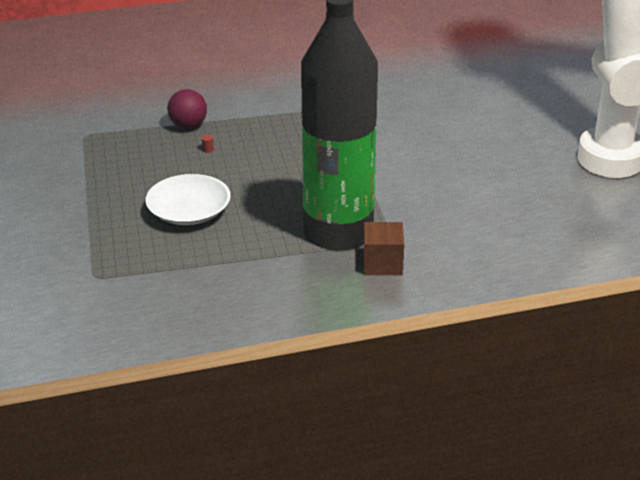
(1) how much further back is the ball at (187,109) compared to the bottle at (338,131)
[a] 0.30 m
[b] 0.13 m
[c] 0.08 m
[d] 0.20 m
Solution: a
(2) Guess how far the bowl at (188,199) is from the lens.
[a] 1.49 m
[b] 0.89 m
Solution: a
(3) How far into the scene is the cube at (383,248), counting from the camera?
[a] 12.45 m
[b] 1.34 m
[c] 5.92 m
[d] 2.82 m
Solution: b
